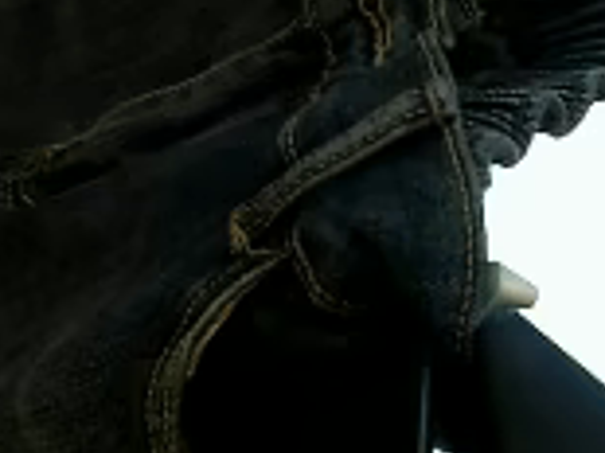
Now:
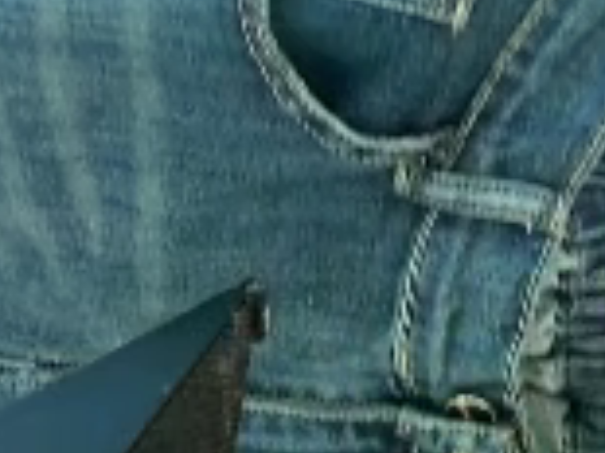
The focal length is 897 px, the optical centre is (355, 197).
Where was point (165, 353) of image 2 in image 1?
on the gripper
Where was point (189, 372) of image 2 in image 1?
on the gripper
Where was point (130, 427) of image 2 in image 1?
on the gripper
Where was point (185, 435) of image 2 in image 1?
on the gripper
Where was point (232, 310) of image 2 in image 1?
on the gripper
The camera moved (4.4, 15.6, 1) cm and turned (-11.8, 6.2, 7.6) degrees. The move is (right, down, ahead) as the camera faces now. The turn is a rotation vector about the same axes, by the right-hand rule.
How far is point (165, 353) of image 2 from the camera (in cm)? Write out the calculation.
In image 1: it moves with the camera, so can't triangulate
Depth: about 13.1 cm
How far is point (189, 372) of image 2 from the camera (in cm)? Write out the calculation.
In image 1: it moves with the camera, so can't triangulate
Depth: about 12.9 cm
